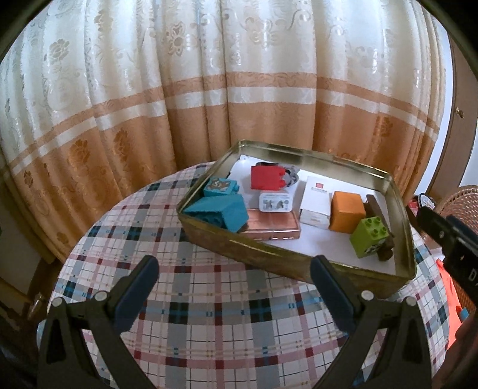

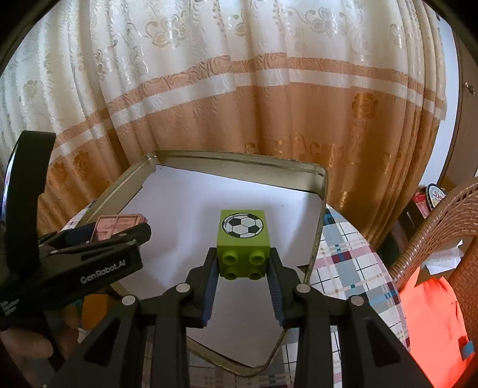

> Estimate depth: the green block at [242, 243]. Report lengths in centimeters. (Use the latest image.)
Around 10.2 cm.
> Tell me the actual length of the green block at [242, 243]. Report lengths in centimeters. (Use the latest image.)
Around 4.6 cm.
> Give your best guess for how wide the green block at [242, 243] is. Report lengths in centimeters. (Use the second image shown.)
Around 3.0 cm.
